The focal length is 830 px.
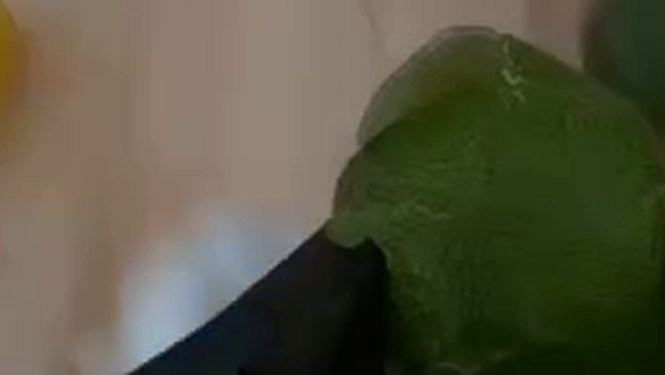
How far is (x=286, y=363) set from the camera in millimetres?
67

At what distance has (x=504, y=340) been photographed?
0.089 metres

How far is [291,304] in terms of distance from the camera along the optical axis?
3.02 inches

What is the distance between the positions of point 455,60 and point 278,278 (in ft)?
0.120

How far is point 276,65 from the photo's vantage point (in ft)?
0.846

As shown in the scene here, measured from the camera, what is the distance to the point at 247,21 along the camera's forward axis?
0.868 feet

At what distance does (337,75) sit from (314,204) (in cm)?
3.9

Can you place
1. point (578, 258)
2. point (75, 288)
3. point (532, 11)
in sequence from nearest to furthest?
point (578, 258) → point (532, 11) → point (75, 288)

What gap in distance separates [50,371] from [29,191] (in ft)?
0.181

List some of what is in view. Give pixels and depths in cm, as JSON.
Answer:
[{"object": "bright green round fruit", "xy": [514, 263], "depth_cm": 8.9}]

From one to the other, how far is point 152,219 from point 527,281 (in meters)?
0.184

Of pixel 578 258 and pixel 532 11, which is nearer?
pixel 578 258

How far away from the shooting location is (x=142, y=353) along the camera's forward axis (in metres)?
0.199

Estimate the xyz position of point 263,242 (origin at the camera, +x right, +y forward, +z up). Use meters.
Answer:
(-0.016, 0.208, -0.013)

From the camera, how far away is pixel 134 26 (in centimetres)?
27.7

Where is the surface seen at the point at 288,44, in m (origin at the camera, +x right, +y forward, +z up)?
(-0.013, 0.258, 0.044)

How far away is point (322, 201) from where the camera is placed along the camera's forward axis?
9.53 inches

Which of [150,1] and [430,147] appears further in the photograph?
[150,1]
